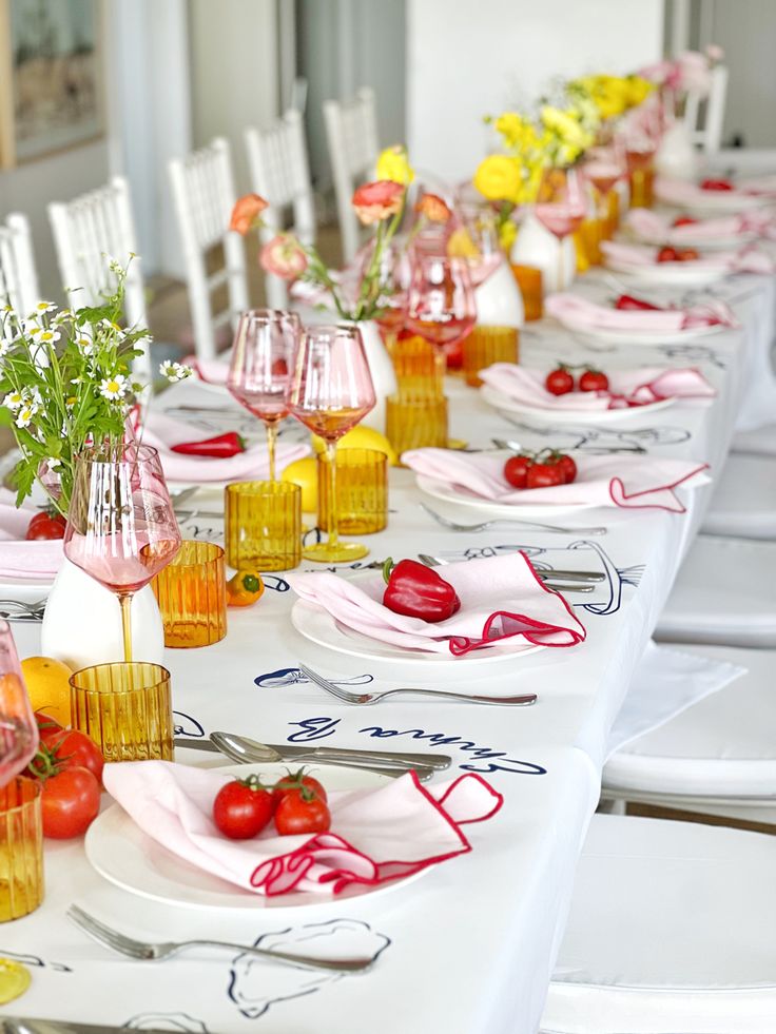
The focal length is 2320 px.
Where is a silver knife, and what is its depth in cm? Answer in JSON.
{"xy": [333, 755], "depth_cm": 183.8}
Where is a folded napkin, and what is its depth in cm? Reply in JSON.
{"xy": [314, 859], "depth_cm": 164.2}
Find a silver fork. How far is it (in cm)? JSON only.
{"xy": [177, 947], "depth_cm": 156.8}
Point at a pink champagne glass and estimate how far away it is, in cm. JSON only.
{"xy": [332, 410], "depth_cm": 230.0}
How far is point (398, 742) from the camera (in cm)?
188.5
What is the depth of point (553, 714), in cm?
195.0
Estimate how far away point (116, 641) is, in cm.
193.3
